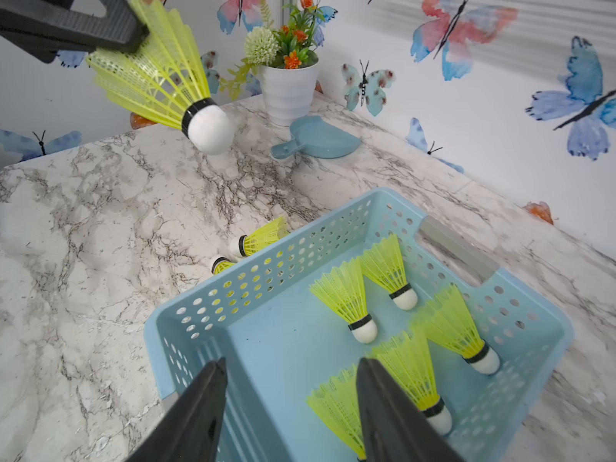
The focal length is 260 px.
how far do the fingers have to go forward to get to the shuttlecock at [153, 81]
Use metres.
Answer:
about 0.080 m
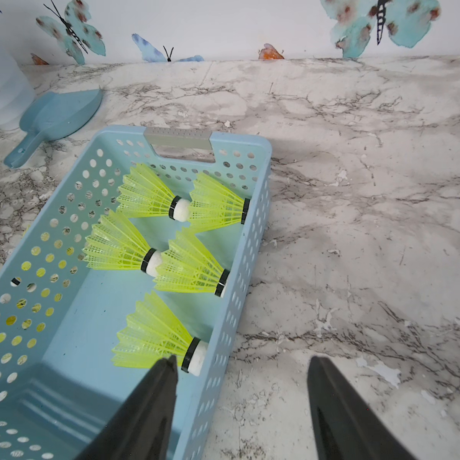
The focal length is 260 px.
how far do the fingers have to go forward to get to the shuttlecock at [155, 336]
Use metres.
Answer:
about 0.091 m
